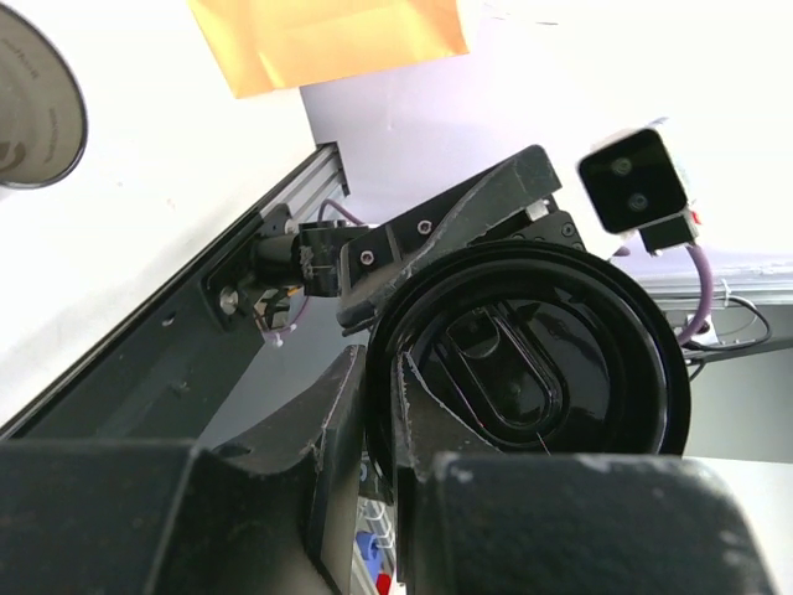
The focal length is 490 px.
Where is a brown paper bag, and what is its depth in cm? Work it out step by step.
Position in the image: (270, 44)
Opposite edges: (211, 48), (467, 48)
Span in pixels = 467 - 211 = 256 px
Physical span ≈ 27.2 cm
Distance = focal length × physical span / span in pixels = 490 × 27.2 / 256 = 52.1 cm
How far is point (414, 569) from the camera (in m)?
0.029
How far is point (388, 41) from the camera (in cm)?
48.2
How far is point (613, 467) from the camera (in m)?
0.033
